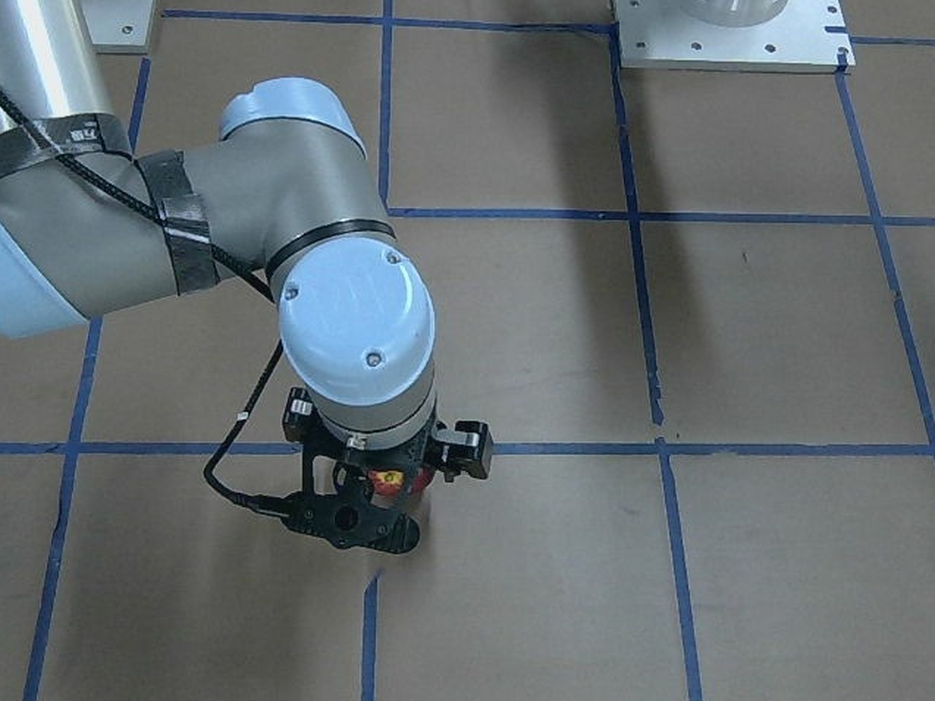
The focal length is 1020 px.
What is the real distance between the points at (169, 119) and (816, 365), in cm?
65.9
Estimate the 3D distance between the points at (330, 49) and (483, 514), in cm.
52.1
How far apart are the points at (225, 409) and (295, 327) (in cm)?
39.2
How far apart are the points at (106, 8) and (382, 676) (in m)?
0.727
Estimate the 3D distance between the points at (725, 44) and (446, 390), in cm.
49.9
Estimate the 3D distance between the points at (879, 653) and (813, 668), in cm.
5.5
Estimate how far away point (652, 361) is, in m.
0.906
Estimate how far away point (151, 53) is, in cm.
105.1
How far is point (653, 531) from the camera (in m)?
0.828
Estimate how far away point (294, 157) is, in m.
0.555
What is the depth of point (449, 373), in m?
0.893
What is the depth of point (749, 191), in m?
1.003
